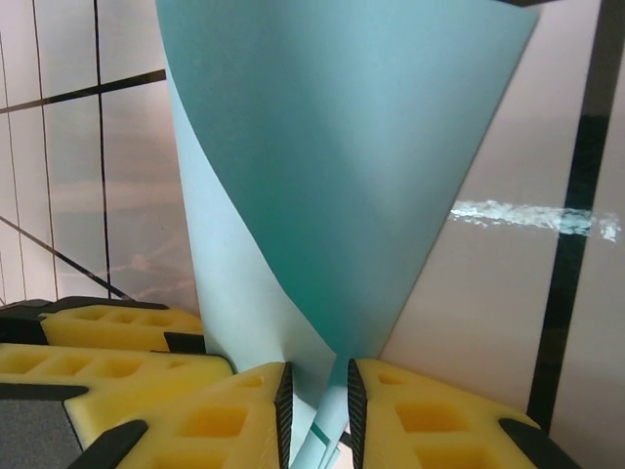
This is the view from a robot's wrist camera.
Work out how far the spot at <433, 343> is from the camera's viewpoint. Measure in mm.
82 millimeters.
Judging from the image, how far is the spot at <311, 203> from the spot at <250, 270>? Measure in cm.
2.5 centimeters.
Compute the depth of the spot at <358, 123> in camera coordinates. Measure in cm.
8.6 centimeters.
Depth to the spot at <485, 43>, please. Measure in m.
0.068 meters.
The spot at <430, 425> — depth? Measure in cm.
7.2 centimeters.
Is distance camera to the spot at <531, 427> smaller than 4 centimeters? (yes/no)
No.
